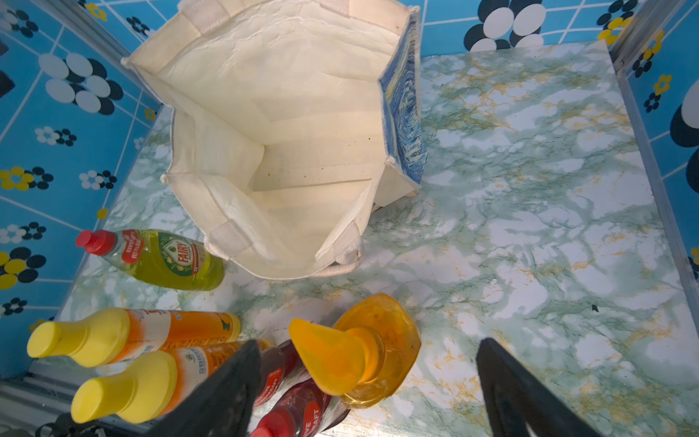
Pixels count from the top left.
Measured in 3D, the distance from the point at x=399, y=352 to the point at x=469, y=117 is 45.7 cm.
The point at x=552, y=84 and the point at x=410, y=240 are 41.6 cm apart.
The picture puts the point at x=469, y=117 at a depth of 49.7 cm.
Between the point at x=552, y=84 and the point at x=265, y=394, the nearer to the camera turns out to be the point at x=265, y=394.
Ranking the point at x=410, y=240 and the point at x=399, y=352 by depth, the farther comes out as the point at x=410, y=240.
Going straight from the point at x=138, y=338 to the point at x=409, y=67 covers 41.1 cm.
